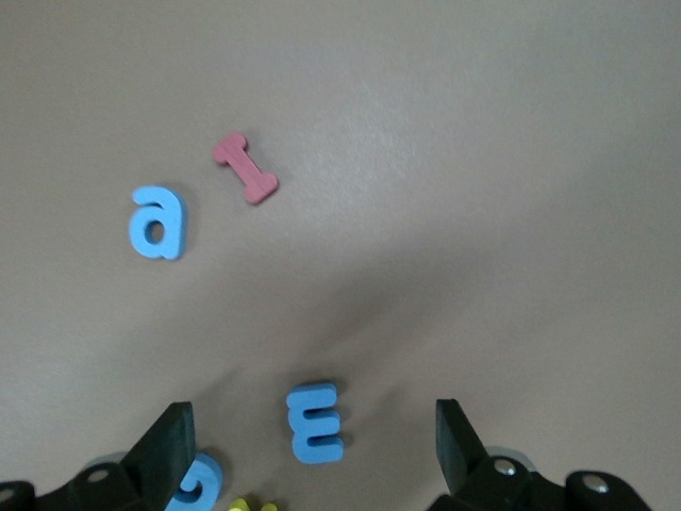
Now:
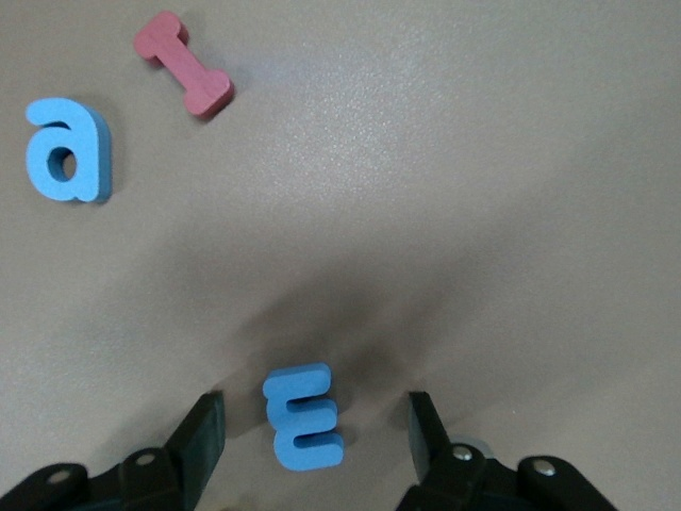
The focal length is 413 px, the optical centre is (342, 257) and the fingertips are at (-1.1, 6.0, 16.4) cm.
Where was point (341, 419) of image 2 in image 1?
[343, 426]
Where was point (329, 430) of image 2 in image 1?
[333, 434]
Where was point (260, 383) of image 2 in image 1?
[284, 396]
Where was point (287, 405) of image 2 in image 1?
[304, 414]
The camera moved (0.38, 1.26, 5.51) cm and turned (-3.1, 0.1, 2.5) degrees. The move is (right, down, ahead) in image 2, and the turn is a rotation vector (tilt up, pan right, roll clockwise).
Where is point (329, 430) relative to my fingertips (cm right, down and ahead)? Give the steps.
Same point in image 1: (333, 434)
Lens distortion: small
Without the rotation = (333, 434) rotated by (3.1, -0.1, -2.5) degrees = (340, 408)
Parallax in y = 408 - 430 = -22 px
Pixels from centre = 408 - 257 = 151 px
Depth = (focal length · move down - pixels from centre · move ahead) / parallax = (413 · 1.26 - 151 · 5.51) / (-22) = (520.38 - 832.01) / (-22) = -311.63 / (-22) = 14.2 cm
Right of the camera = (x - centre x) · depth / focal length = (329 - 342) · 14.2 / 413 = -0.4 cm
Down from the camera = (y - centre y) · depth / focal length = (430 - 257) · 14.2 / 413 = 5.9 cm
Offset = (right, down, depth) - fingertips = (-0.4, 5.9, 14.2) - (-1.1, 6.0, 16.4) = (0.7, -0.1, -2.2) cm
If I closed now, would that point be between the fingertips? yes
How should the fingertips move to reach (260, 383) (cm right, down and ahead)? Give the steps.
Same point in image 1: (284, 396)
Lens distortion: small
Without the rotation = (284, 396) rotated by (3.1, -0.1, -2.5) degrees = (290, 374)
Parallax in x = 290 - 260 = 30 px
Pixels from centre = 290 - 342 = -52 px
Depth = (focal length · move right - pixels from centre · move ahead) / parallax = (413 · 0.38 - (-52) · 5.51) / 30 = (156.94 - (-286.52)) / 30 = 443.46 / 30 = 14.8 cm
Right of the camera = (x - centre x) · depth / focal length = (260 - 342) · 14.8 / 413 = -2.9 cm
Down from the camera = (y - centre y) · depth / focal length = (383 - 257) · 14.8 / 413 = 4.5 cm
Offset = (right, down, depth) - fingertips = (-2.9, 4.5, 14.8) - (-1.1, 6.0, 16.4) = (-1.8, -1.5, -1.6) cm
If I closed now, would that point be between the fingertips? maybe
